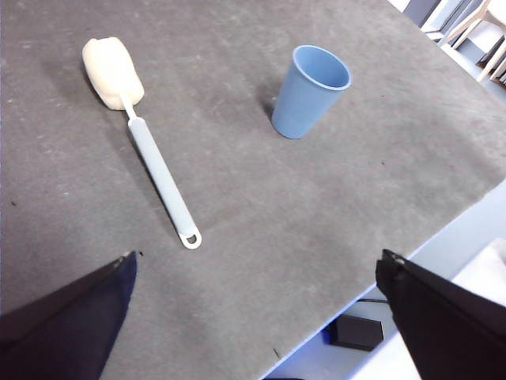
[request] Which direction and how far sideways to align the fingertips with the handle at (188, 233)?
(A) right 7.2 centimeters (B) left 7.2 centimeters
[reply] B
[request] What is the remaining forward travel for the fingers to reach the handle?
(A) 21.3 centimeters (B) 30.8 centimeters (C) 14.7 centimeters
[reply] A
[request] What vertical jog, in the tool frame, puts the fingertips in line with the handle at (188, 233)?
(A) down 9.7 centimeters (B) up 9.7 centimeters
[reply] A
